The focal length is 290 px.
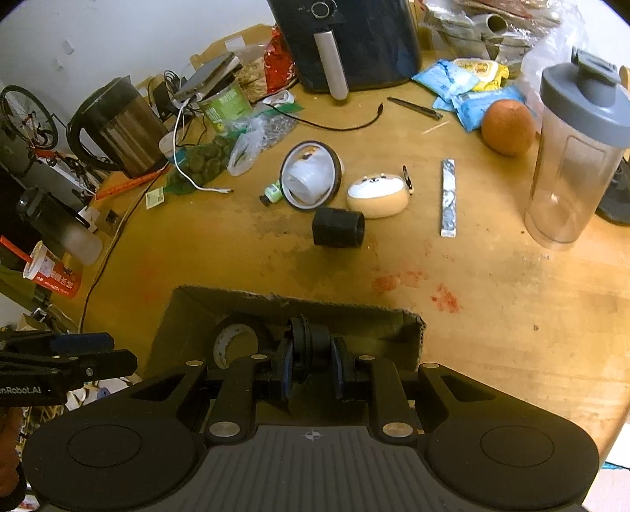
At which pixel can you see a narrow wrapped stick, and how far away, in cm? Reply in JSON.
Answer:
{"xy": [449, 197], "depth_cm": 30.0}

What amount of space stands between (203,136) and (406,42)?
49.6cm

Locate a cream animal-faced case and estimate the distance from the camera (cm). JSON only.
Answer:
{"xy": [378, 195], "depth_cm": 29.5}

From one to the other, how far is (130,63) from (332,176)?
1.30m

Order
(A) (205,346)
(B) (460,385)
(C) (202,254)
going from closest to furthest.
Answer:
(B) (460,385)
(A) (205,346)
(C) (202,254)

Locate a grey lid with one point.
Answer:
(581,104)

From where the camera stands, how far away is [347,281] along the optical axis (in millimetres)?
303

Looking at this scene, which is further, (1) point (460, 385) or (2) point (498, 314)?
(2) point (498, 314)

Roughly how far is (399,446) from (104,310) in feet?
1.80

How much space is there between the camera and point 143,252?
0.46 metres

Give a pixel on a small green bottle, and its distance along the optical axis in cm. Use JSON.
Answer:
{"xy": [272, 194], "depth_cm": 38.2}

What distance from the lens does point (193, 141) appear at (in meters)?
0.62

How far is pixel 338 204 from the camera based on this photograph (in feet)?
1.18

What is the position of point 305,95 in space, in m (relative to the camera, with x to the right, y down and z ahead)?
(-0.015, -0.390, 0.562)

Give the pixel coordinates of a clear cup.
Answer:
(311, 177)

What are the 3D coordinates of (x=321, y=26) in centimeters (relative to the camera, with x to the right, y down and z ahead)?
(1.6, -42.8, 37.9)

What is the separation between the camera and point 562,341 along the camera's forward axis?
194 mm

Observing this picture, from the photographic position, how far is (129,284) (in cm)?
43.7

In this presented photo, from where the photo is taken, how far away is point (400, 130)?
399 mm

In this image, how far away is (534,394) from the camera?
18.4 centimetres

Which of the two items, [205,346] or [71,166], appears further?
[71,166]

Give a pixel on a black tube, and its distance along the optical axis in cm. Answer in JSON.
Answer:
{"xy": [339, 227], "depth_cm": 29.2}

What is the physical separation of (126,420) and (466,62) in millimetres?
628
